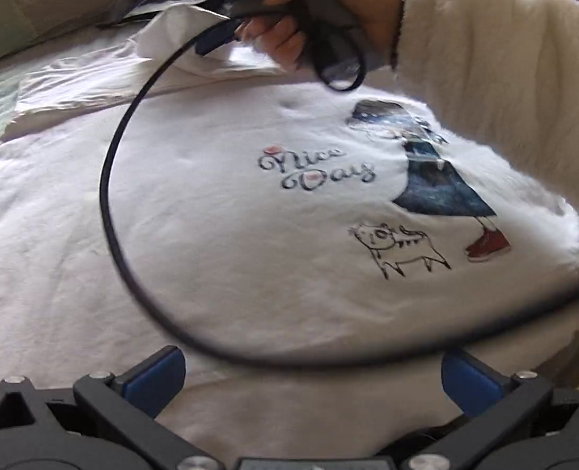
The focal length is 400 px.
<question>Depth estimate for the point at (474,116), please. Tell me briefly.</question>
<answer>Approximately 0.220 m.</answer>
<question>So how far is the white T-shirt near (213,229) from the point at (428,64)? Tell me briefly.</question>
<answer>0.164 m</answer>
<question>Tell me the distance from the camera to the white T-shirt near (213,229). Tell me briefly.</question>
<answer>About 0.218 m from the camera.</answer>
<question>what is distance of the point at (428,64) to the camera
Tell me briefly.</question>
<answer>Somewhere near 0.217 m.</answer>
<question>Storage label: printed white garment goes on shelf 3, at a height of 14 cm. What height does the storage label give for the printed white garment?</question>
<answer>The label gives a height of 14 cm.</answer>
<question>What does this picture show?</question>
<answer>A hand in a fluffy pale sleeve holds a dark device with a black cord over a white printed garment, with two gripper jaws at the bottom of the view.</answer>
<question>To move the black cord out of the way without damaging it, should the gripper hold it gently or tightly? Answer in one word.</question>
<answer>Gently</answer>
